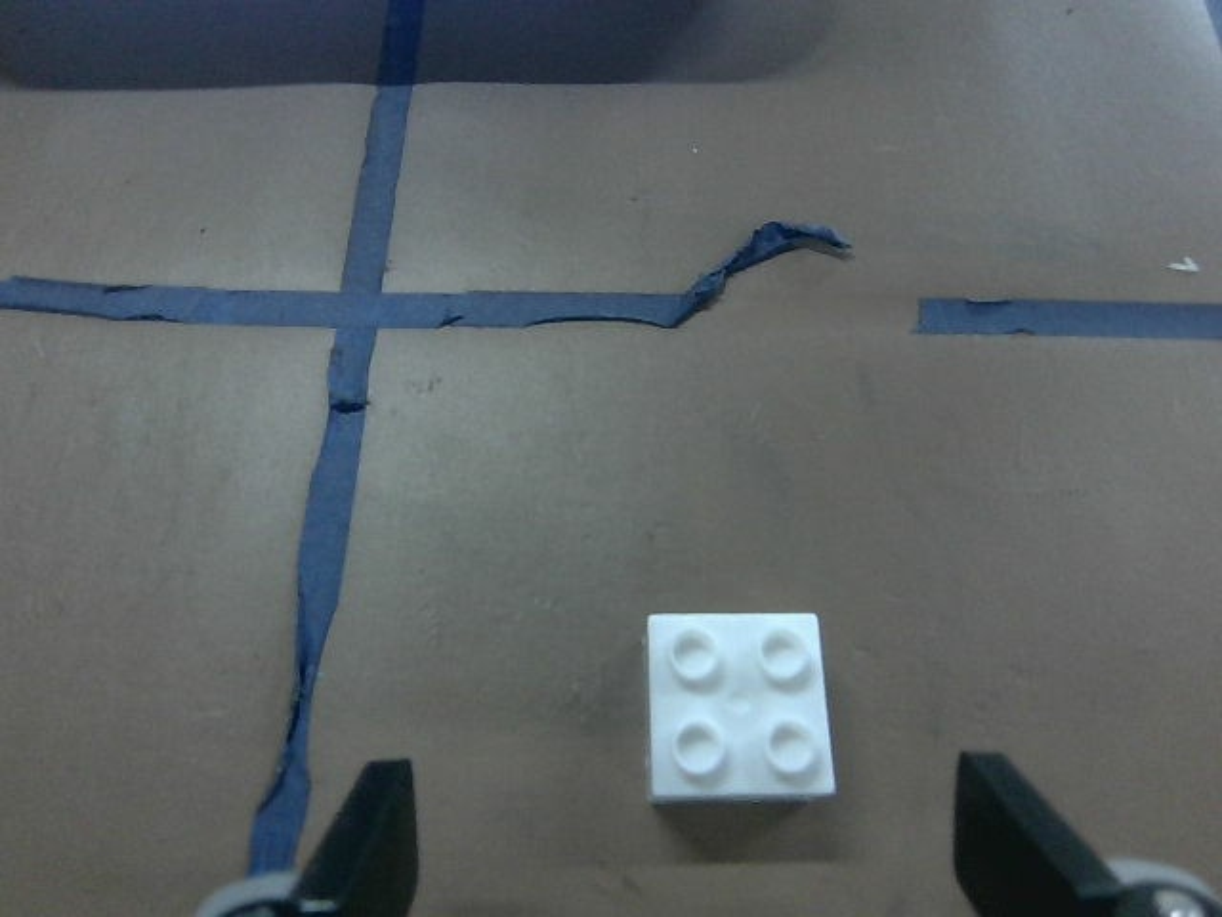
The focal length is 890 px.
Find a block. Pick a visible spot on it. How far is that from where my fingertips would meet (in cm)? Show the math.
Where the fingertips would meet: pixel (680, 778), depth ≈ 16.0 cm
Block: pixel (739, 734), depth ≈ 15.5 cm
Ahead = object depth - fingertip depth = 15.5 - 16.0 = -0.5 cm
Right of the fingertips ≈ 1.0 cm
Down from the fingertips ≈ -0.9 cm
Distance = √(ahead² + right² + down²) = √((-0.5)² + 1.0² + (-0.9)²) = 1.4 cm
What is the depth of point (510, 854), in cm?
16.6
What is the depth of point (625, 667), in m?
0.180
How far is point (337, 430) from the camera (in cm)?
20.2
